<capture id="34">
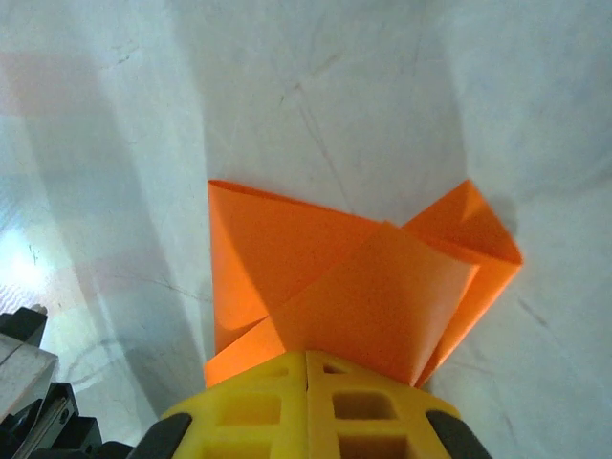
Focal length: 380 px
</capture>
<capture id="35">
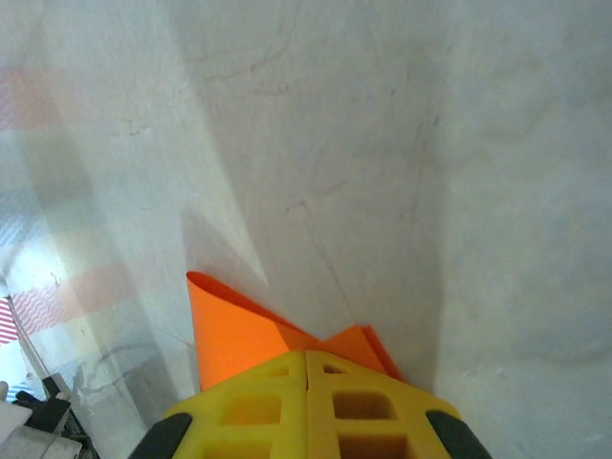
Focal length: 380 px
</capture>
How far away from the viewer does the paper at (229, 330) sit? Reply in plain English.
The distance between the camera and the paper at (229, 330) comes out to 111 mm.

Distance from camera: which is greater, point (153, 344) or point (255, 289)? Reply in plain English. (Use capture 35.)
Of the pair point (153, 344) and point (255, 289), the one farther out is point (153, 344).

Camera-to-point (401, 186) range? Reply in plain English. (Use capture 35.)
Point (401, 186) has a depth from the camera of 64 mm.

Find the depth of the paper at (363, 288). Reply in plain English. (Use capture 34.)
The z-distance from the camera to the paper at (363, 288) is 76 mm.

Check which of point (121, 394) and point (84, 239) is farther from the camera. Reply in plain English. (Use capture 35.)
Comparing point (84, 239) and point (121, 394), the more distant object is point (121, 394).

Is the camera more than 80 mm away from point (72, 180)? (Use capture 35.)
Yes.

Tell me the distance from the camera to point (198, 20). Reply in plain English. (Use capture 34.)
Point (198, 20) sits 95 mm from the camera.

